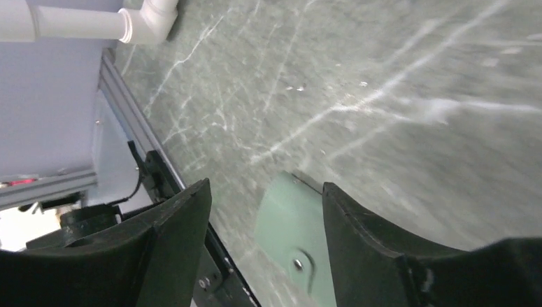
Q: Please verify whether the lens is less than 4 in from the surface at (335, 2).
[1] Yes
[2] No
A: 2
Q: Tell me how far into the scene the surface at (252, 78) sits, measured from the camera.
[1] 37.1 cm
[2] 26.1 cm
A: 2
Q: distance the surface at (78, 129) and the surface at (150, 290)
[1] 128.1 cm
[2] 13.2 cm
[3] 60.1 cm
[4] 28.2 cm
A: 3
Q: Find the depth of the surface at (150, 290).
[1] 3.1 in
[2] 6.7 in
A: 1
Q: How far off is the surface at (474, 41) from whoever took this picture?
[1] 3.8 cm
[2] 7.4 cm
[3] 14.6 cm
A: 3
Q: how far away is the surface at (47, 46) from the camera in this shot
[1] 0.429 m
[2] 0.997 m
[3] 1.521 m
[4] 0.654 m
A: 1
